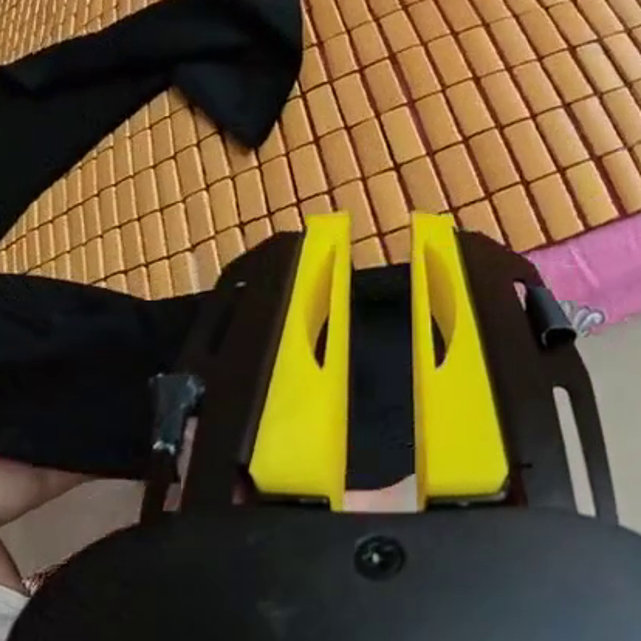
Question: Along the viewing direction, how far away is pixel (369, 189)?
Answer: The z-distance from the camera to pixel (369, 189) is 0.217 m.

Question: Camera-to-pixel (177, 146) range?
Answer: The distance between the camera and pixel (177, 146) comes out to 0.264 m.

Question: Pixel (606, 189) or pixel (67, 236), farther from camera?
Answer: In terms of distance to the camera, between pixel (606, 189) and pixel (67, 236) the larger belongs to pixel (67, 236).

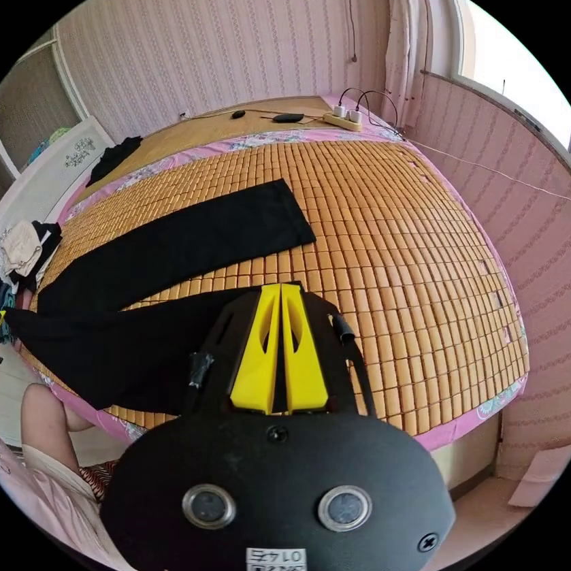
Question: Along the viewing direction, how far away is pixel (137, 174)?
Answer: The z-distance from the camera to pixel (137, 174) is 0.538 m.

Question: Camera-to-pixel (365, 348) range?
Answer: The distance between the camera and pixel (365, 348) comes out to 0.209 m.

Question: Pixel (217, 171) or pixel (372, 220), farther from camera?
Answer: In terms of distance to the camera, between pixel (217, 171) and pixel (372, 220) the larger belongs to pixel (217, 171).

